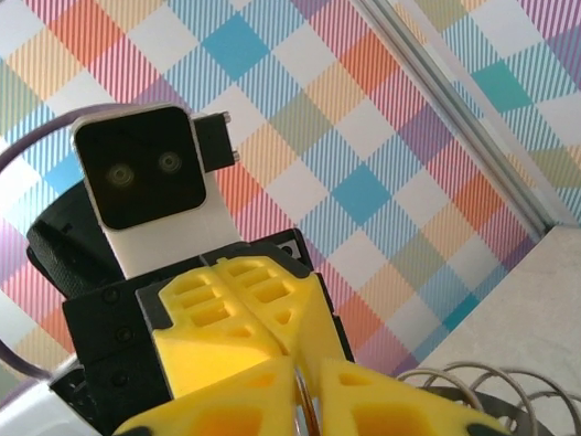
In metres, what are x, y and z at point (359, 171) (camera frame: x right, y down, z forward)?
(0.131, -0.087, 0.813)

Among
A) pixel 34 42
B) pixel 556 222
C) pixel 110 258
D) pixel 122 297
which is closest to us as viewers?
pixel 122 297

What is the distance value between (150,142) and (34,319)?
713 millimetres

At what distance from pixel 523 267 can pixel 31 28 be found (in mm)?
948

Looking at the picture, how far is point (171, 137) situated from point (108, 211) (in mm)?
37

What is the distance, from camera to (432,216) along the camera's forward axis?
844 millimetres

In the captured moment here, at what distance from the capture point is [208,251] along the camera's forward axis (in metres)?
0.175

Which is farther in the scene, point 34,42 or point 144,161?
point 34,42

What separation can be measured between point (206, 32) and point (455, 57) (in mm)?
435

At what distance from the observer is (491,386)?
2.067 ft

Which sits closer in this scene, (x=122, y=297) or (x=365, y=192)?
(x=122, y=297)

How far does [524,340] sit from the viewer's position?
653 millimetres

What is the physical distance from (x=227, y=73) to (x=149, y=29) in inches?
5.83

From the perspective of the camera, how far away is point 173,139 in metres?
0.167

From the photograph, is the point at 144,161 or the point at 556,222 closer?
the point at 144,161

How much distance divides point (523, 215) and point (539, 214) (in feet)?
0.099

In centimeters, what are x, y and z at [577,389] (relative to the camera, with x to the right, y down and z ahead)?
(36.1, 21.5, 53.3)

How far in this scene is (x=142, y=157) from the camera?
0.537ft

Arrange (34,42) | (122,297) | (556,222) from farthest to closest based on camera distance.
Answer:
(556,222) → (34,42) → (122,297)

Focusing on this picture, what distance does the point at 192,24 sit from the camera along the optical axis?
748mm

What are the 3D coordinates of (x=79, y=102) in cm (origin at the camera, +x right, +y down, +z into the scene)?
(-35.1, -19.3, 72.6)

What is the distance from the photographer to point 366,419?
70 mm

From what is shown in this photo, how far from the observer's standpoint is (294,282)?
5.16 inches
